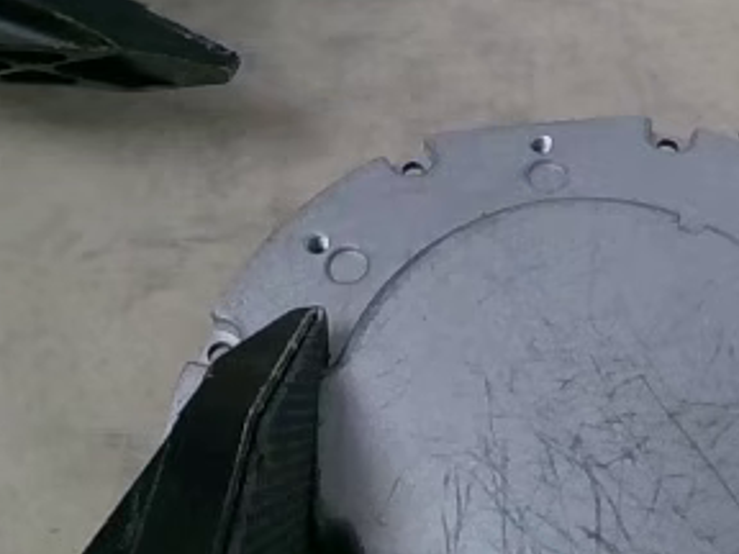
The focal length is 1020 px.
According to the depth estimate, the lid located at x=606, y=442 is 98 mm from the camera.
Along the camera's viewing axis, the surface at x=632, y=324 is 105 mm out.
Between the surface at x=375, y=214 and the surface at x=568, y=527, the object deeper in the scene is the surface at x=375, y=214.
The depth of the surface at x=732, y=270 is 108 mm.
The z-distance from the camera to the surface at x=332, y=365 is 108 mm.
